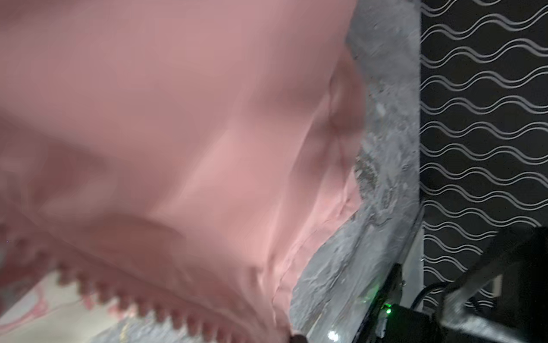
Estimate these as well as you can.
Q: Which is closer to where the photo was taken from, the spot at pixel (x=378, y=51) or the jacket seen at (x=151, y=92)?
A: The jacket seen at (x=151, y=92)
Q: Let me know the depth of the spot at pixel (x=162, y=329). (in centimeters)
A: 14.0 cm
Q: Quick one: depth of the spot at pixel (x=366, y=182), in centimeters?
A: 32.1 cm
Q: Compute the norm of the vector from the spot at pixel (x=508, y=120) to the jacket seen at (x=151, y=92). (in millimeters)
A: 594 mm
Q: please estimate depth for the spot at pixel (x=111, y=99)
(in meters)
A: 0.095 m
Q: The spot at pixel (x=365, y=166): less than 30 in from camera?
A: Yes
